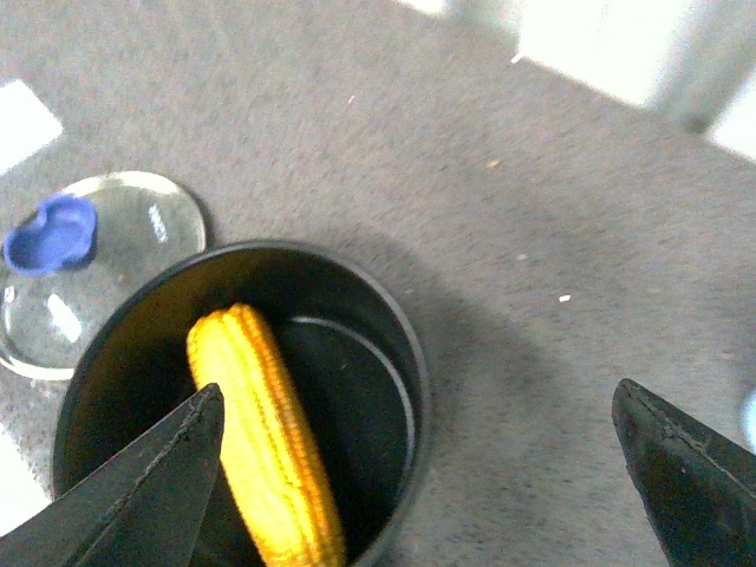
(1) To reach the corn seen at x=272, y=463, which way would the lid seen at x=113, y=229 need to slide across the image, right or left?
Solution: right
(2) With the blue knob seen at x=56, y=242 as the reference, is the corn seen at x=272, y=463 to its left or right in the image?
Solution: right
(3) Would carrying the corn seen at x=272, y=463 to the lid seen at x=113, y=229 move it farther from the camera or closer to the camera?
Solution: farther
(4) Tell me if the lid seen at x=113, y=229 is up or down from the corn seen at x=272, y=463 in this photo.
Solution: up
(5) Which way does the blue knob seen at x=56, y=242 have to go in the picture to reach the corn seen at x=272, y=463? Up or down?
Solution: down
